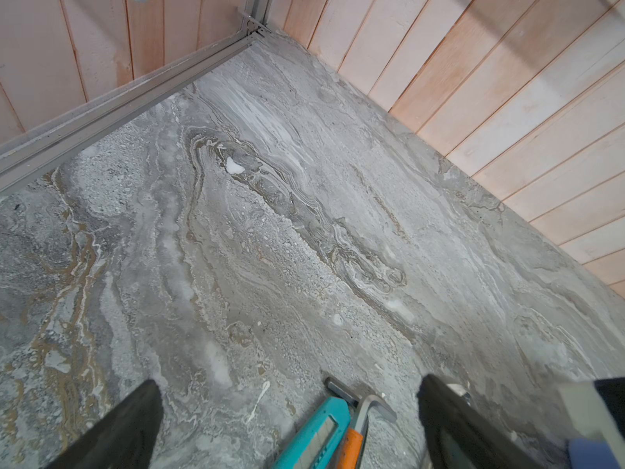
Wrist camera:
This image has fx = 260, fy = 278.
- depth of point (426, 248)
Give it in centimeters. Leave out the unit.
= 36.1
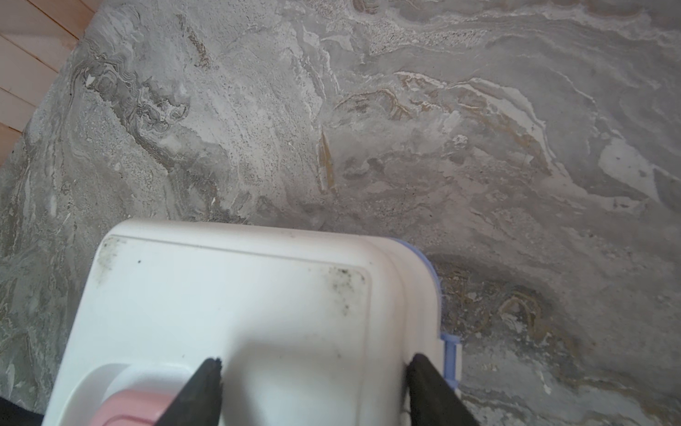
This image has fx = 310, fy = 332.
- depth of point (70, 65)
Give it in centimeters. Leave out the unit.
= 43.9
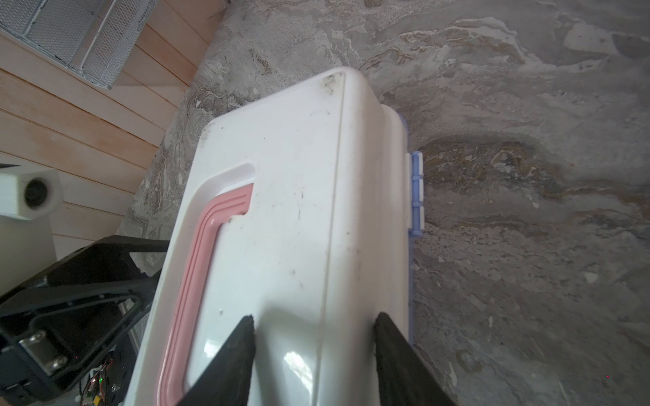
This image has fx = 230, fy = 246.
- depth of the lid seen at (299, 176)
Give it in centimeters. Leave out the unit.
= 10.8
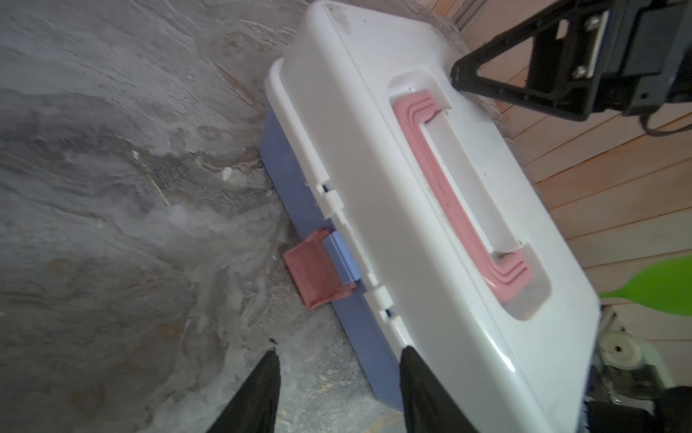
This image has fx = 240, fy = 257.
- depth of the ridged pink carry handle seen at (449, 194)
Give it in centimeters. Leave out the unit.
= 13.7
